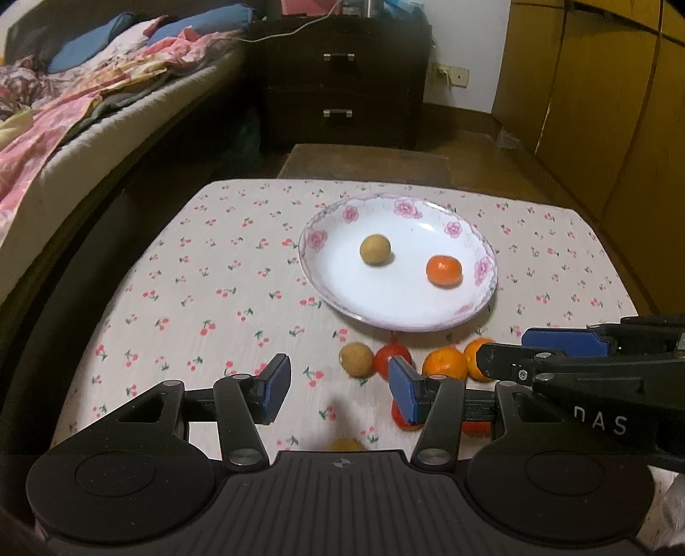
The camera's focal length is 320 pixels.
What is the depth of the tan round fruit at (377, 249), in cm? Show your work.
Real size: about 3.2 cm
Endpoints: (359, 254), (391, 246)
Size in pixels = sqrt((391 - 359)^2 + (254 - 246)^2) = 33 px
Depth = focal length * real size / size in pixels = 320 * 3.2 / 33 = 31.0 cm
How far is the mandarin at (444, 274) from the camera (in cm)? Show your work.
Real size: about 3.1 cm
Endpoints: (444, 255), (444, 288)
Size in pixels = 288 - 255 = 33 px
Depth = focal length * real size / size in pixels = 320 * 3.1 / 33 = 30.1 cm
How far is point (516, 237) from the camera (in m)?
0.364
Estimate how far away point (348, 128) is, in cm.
99.8
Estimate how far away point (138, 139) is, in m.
0.355
